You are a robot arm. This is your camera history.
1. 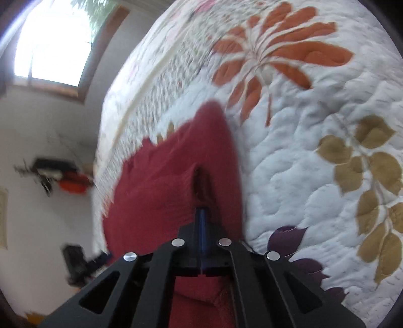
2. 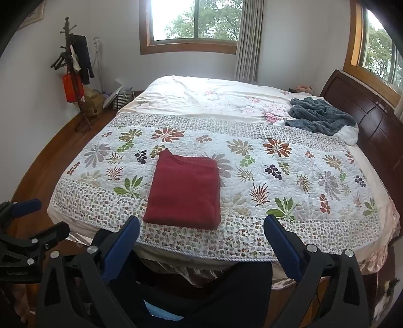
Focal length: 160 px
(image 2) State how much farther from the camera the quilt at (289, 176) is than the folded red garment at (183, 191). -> 102 mm.
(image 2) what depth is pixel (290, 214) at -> 501 mm.
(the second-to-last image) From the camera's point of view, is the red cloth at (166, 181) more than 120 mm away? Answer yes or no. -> Yes.
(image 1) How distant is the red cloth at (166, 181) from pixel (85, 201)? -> 2434 mm.
